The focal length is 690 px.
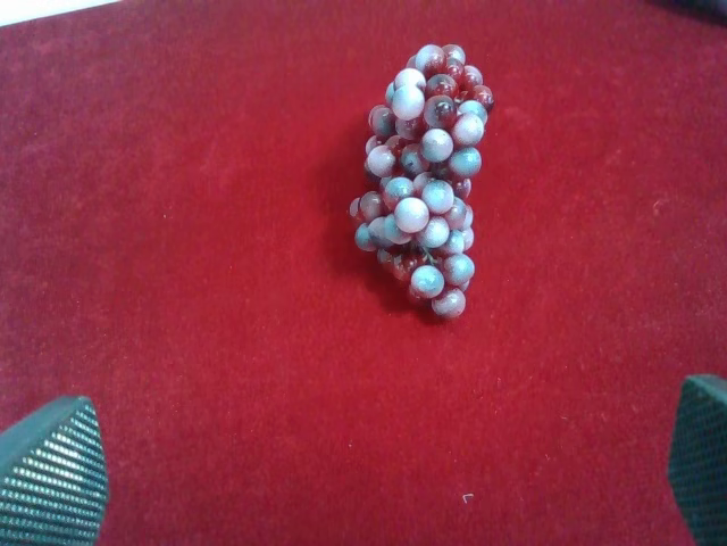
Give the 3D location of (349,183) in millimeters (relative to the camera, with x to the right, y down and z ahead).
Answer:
(-12, -62, 474)

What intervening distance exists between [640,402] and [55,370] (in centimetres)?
33.4

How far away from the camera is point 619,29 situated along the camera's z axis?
0.530 m

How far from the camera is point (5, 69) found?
578 millimetres

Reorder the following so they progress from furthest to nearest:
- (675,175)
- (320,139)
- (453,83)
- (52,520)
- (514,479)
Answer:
(320,139)
(675,175)
(453,83)
(514,479)
(52,520)

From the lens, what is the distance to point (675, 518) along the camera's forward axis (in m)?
0.336

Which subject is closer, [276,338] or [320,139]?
[276,338]

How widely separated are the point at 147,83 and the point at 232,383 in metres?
0.278

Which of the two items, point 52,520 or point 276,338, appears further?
point 276,338

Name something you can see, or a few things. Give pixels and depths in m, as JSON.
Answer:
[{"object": "grapes", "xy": [427, 170], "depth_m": 0.393}]

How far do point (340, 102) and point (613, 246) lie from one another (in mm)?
223

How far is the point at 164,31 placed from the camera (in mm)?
585

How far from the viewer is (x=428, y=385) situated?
38.6 centimetres

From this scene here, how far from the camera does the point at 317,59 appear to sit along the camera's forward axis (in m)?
0.546

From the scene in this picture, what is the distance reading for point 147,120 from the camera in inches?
20.79

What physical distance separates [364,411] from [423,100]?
175 mm

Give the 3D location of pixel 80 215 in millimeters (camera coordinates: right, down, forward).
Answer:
(-198, -40, 481)

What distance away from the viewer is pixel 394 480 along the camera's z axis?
360 mm
